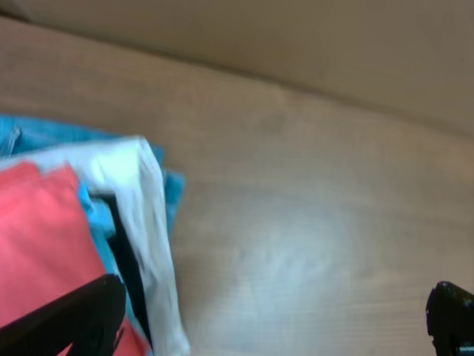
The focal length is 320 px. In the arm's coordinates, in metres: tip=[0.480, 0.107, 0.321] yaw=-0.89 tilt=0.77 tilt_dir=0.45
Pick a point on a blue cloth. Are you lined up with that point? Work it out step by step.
Blue cloth: at (13, 134)
Spot straight below the gripper: (218, 277)
Offset right in the picture ≈ -0.231 m
Offset up in the picture ≈ 0.144 m
Picture right, in the arm's axes = (cos(yaw), sin(yaw)) = (cos(-0.89), sin(-0.89)) = (0.629, -0.777)
Picture up, in the arm's axes = (-sin(yaw), cos(yaw)) = (0.777, 0.629)
Move = offset right × picture right + offset up × picture up = -0.231 × (0.629, -0.777) + 0.144 × (0.777, 0.629) = (-0.033, 0.270) m
New position = tip + move = (0.480, 0.107) + (-0.033, 0.270) = (0.447, 0.377) m
Length of the move = √((-0.033)² + 0.270²) = 0.272 m
Lined up (within 0.02 m)? 0.272 ≥ 0.02, so no
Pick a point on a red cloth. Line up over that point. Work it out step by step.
Red cloth: at (31, 260)
Spot straight below the gripper: (218, 277)
Offset right in the picture ≈ -0.154 m
Offset up in the picture ≈ 0.012 m
Picture right, in the arm's axes = (cos(yaw), sin(yaw)) = (cos(-0.89), sin(-0.89)) = (0.629, -0.777)
Picture up, in the arm's axes = (-sin(yaw), cos(yaw)) = (0.777, 0.629)
Move = offset right × picture right + offset up × picture up = -0.154 × (0.629, -0.777) + 0.012 × (0.777, 0.629) = (-0.088, 0.127) m
New position = tip + move = (0.480, 0.107) + (-0.088, 0.127) = (0.392, 0.234) m
Length of the move = √((-0.088)² + 0.127²) = 0.155 m
Lined up before moving (within 0.02 m)? 0.155 ≥ 0.02, so no
